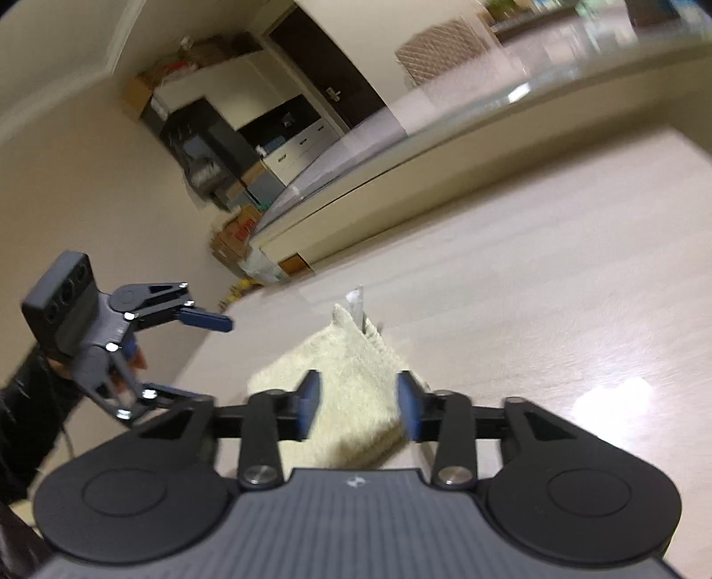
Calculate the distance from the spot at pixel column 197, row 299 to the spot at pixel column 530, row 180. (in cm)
236.6
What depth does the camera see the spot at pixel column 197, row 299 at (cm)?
222.0
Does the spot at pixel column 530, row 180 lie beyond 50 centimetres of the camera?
No
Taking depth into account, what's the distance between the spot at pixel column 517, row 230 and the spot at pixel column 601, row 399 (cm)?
17.0
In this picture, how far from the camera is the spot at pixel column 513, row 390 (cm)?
15.7
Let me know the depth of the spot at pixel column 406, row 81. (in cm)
148.3
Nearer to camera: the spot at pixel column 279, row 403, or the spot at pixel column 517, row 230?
spot at pixel column 279, row 403
